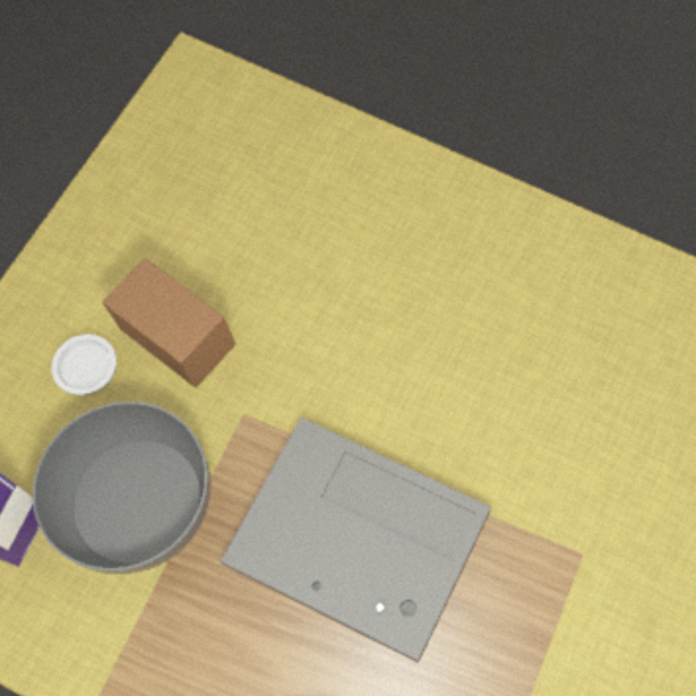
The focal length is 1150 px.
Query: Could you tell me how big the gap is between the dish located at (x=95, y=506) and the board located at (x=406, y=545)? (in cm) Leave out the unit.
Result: 2.5
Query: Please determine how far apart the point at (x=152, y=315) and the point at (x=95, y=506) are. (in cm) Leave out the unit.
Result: 15.1
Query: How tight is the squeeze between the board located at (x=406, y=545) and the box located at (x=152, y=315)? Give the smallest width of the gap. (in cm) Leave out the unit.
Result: 8.7
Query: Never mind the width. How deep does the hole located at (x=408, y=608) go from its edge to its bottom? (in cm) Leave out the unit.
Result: 0.8
